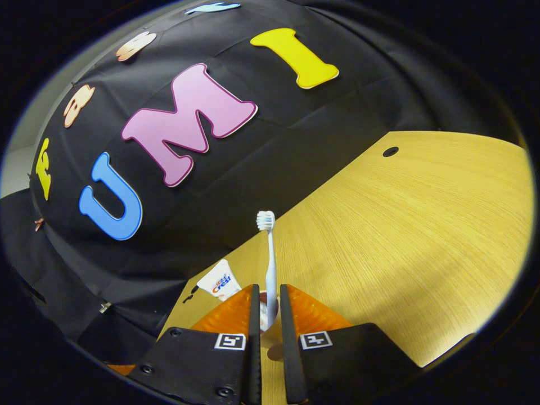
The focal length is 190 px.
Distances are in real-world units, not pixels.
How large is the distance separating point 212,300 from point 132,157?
21.22 inches

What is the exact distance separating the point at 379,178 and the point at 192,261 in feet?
2.369

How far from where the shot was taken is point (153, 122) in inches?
15.01

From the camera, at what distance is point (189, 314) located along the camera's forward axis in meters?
0.412

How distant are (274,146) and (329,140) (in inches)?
6.65

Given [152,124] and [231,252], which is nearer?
[152,124]

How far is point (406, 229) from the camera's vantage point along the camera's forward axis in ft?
0.641

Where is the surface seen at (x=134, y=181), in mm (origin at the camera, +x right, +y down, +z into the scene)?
(-433, -79, 456)

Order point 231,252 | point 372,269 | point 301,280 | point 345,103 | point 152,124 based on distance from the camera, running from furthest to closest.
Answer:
point 231,252
point 345,103
point 152,124
point 301,280
point 372,269

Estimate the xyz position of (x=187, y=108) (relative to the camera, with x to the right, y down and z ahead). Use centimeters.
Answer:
(-21.6, -28.5, 38.2)

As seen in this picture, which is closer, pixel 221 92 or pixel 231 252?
pixel 221 92

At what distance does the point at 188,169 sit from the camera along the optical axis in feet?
1.542

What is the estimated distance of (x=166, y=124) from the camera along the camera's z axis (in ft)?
1.288

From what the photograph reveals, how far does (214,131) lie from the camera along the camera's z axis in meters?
0.430

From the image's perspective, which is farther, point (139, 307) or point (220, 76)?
point (139, 307)

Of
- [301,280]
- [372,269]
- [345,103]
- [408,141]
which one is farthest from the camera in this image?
[345,103]

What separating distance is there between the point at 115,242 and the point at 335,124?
98.0 centimetres

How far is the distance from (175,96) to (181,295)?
0.815 meters

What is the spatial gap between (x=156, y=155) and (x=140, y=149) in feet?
0.212

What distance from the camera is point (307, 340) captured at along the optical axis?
0.192ft

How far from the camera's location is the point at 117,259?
1.947 feet

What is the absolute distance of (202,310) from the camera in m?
0.398

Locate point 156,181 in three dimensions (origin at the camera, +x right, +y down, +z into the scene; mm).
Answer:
(-348, -74, 471)
